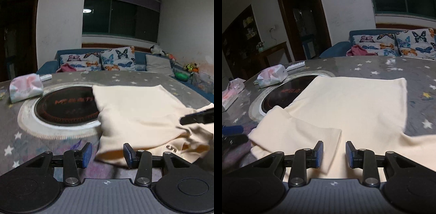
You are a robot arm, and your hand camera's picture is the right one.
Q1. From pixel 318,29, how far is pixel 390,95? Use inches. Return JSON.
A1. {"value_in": 158.3}

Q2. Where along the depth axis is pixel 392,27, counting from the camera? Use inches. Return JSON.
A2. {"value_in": 63.0}

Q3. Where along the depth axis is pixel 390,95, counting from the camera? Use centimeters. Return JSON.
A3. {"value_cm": 25.9}

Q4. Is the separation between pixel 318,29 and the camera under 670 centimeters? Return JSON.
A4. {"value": true}

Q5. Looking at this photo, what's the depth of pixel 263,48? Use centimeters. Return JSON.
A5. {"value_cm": 233.3}

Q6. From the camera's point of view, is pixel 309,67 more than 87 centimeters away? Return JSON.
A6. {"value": false}

